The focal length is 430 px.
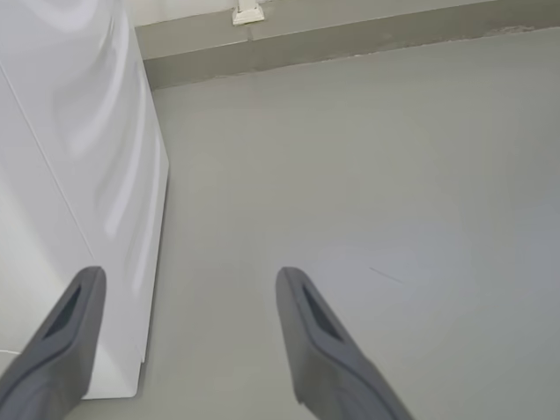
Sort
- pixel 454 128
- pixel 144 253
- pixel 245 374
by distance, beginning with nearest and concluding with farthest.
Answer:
pixel 245 374 → pixel 144 253 → pixel 454 128

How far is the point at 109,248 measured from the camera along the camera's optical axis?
375mm

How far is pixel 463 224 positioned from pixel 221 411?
365 millimetres

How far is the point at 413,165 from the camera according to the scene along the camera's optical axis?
0.677 metres

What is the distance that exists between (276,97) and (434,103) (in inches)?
10.60

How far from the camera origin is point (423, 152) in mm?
697

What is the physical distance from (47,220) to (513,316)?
17.80 inches

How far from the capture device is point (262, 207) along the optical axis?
0.636 m

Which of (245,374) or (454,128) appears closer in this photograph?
(245,374)

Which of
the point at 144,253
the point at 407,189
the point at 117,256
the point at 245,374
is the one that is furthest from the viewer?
the point at 407,189

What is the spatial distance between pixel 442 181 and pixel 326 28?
1.461 feet

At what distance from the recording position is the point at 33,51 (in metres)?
0.262

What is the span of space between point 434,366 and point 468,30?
2.458ft

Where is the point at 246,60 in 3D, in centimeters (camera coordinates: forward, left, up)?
(93.2, 7.0, 32.0)

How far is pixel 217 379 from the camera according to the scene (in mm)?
444

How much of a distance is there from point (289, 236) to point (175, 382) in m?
0.239

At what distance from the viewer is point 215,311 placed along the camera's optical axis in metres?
0.507

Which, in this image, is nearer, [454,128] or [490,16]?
[454,128]

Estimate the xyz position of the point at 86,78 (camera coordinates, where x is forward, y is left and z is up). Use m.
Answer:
(0.358, 0.169, 0.118)

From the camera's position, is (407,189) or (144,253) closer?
(144,253)

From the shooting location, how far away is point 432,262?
0.545m

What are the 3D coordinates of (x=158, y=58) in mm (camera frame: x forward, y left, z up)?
(901, 257, 329)

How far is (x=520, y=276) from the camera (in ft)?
1.713
